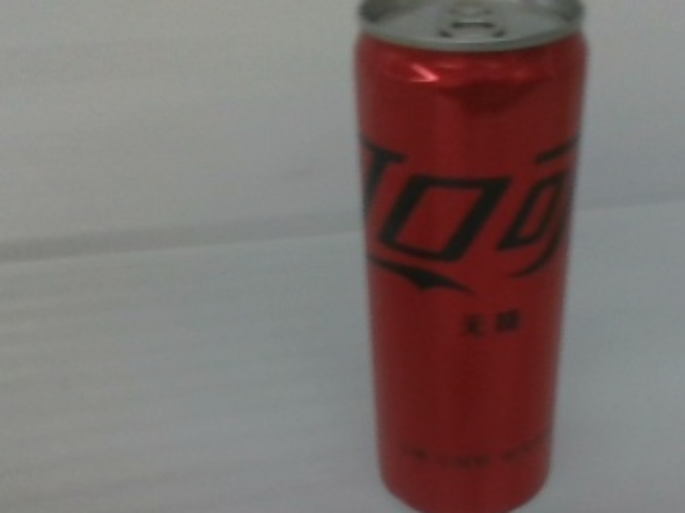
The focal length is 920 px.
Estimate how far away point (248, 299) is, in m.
0.405
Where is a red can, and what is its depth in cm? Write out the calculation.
Pixel: (465, 266)
Endpoints: (367, 259), (565, 259)
Size in the image = 565 − 367 = 198 px
True size ≈ 5.1 cm
Distance from the camera = focal length × true size / size in the image = 920 × 5.1 / 198 = 23.7 cm
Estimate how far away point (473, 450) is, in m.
0.262
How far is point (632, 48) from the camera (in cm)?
47.1
